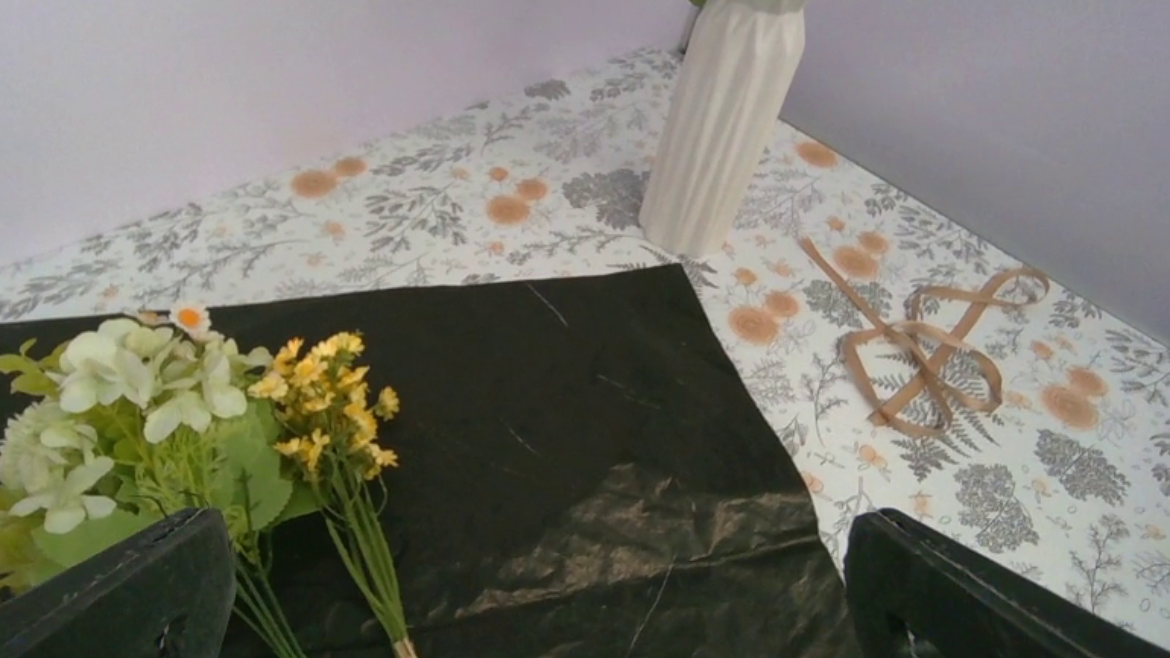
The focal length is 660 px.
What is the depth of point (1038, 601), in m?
0.065
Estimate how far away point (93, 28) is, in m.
0.446
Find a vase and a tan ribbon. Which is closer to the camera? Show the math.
Vase: pixel (742, 56), depth ≈ 45.4 cm
Tan ribbon: pixel (898, 332), depth ≈ 55.0 cm
Comparison: 45.4 < 55.0
Answer: vase
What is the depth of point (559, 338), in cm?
50.8
